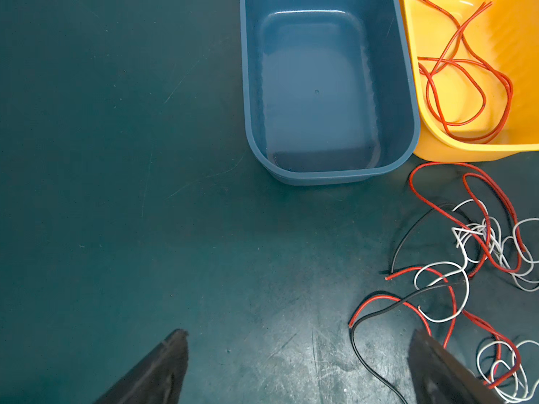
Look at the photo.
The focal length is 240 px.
### State whether the fingertips appear to the right or left of the blue bin at [333, 125] in the image.
Left

### Move the yellow bin at [511, 35], not the camera: which way, horizontally, gets it centred in the image?
Left

### Going by the picture alone, is the blue bin at [333, 125] up or down from the yellow bin at [511, 35]? One word.
Down

